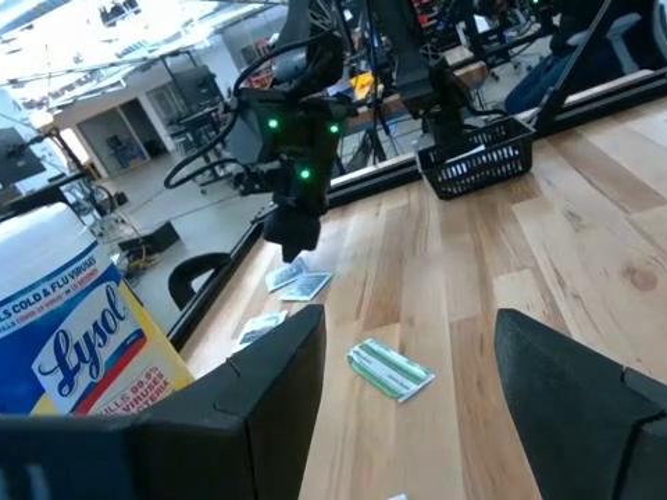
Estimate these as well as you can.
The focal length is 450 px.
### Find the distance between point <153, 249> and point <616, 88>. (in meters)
3.776 m

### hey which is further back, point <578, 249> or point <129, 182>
point <129, 182>

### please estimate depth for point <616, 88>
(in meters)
0.744 m

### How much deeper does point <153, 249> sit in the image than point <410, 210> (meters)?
3.270 m

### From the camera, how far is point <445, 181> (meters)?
0.638 m

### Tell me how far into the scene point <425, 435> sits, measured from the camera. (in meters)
0.290 m

